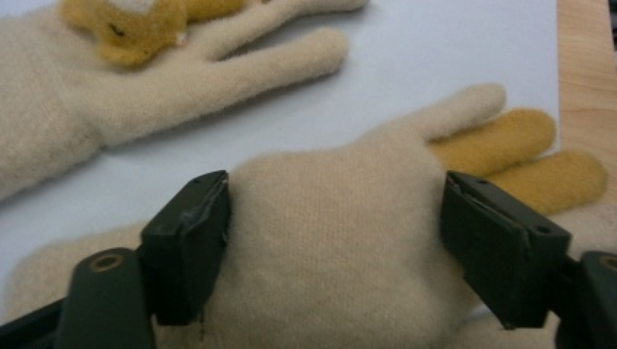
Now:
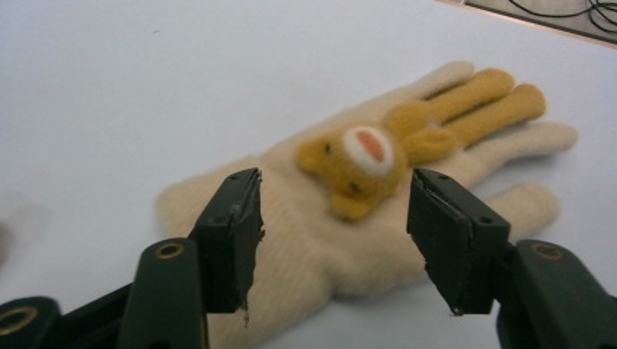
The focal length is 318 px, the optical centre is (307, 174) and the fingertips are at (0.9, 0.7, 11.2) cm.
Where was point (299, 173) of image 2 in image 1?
[67, 31]
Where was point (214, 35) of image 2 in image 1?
out of view
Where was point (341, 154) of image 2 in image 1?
out of view
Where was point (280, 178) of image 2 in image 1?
[41, 34]
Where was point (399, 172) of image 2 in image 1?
[171, 15]
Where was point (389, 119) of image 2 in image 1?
out of view
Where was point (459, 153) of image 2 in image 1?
[256, 5]
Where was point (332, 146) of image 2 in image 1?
out of view
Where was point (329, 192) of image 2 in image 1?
[95, 43]
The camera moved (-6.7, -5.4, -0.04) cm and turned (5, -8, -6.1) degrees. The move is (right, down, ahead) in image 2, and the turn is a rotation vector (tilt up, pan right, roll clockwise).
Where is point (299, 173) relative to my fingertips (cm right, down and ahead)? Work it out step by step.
Same point in image 1: (67, 31)
Lens distortion: small
With the camera's turn undone = (67, 31) rotated by (-5, 8, 6.1) degrees = (150, 54)
Disparity in x = 150 - 299 = -149 px
Pixels from centre = 150 - 307 = -157 px
Depth = (focal length * move right - pixels from centre * move ahead) / disparity = (318 * (-6.7) - (-157) * (-0.04)) / (-149) = (-2130.6 - 6.28) / (-149) = -2136.88 / (-149) = 14.3 cm
Right of the camera = (x - centre x) * depth / focal length = (299 - 307) * 14.3 / 318 = -0.4 cm
Down from the camera = (y - centre y) * depth / focal length = (173 - 174) * 14.3 / 318 = 0.0 cm
Offset = (right, down, depth) - fingertips = (-0.4, 0.0, 14.3) - (0.9, 0.7, 11.2) = (-1.3, -0.7, 3.1) cm
Would the fingertips close on that exact spot? no
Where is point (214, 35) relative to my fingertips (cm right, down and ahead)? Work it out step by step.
Same point in image 1: out of view, so can't triangulate
Estimated depth ≈ 22.2 cm
Right of the camera = (x - centre x) * depth / focal length = (214 - 307) * 22.2 / 318 = -6.5 cm
Down from the camera = (y - centre y) * depth / focal length = (35 - 174) * 22.2 / 318 = -9.7 cm
Offset = (right, down, depth) - fingertips = (-6.5, -9.7, 22.2) - (0.9, 0.7, 11.2) = (-7.4, -10.4, 11.0) cm
Would the fingertips close on that exact spot? no
